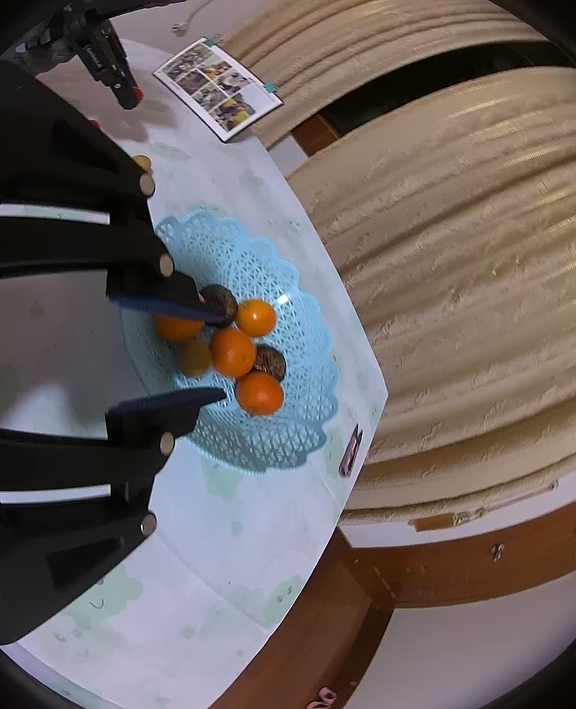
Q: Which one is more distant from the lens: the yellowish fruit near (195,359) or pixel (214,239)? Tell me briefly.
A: Pixel (214,239) is the more distant one.
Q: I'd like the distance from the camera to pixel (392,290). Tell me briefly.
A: Somewhere near 0.713 m.
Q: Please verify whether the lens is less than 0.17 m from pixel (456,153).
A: No.
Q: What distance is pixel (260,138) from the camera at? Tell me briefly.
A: Somewhere near 0.656 m.
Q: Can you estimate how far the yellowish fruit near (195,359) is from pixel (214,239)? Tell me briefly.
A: Looks like 0.113 m.
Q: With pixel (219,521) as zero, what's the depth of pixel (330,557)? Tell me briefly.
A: Pixel (330,557) is farther by 1.072 m.
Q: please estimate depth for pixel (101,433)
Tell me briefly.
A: Estimated at 0.134 m.
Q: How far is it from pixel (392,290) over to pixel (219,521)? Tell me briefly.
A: About 0.711 m apart.
